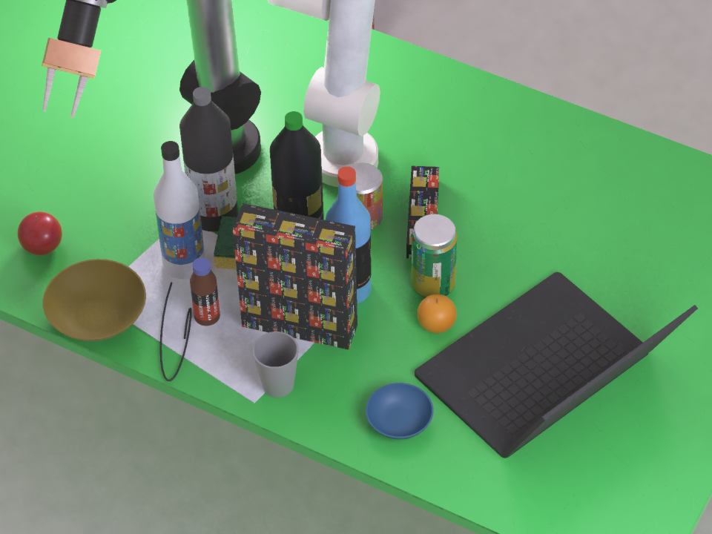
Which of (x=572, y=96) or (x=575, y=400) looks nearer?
(x=575, y=400)

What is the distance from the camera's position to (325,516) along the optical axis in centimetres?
429.0

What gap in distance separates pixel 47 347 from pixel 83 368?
10.3cm

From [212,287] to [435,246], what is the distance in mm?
386

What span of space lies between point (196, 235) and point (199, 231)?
1.0cm

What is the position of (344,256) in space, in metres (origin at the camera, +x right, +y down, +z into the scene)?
(-0.019, -0.016, 3.371)

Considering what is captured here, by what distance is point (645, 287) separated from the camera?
11.955 feet

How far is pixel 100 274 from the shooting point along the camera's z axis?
364.9cm

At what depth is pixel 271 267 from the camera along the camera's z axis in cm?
344.6

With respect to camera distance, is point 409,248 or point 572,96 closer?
point 409,248

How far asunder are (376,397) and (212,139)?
525 millimetres

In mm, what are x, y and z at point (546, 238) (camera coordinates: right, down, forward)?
(342, -51, 3719)

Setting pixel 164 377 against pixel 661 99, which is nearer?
pixel 164 377

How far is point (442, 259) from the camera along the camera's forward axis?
3.548 m

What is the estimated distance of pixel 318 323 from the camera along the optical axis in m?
3.529

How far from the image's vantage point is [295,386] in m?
3.518

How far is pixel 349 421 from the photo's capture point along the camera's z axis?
3471 mm
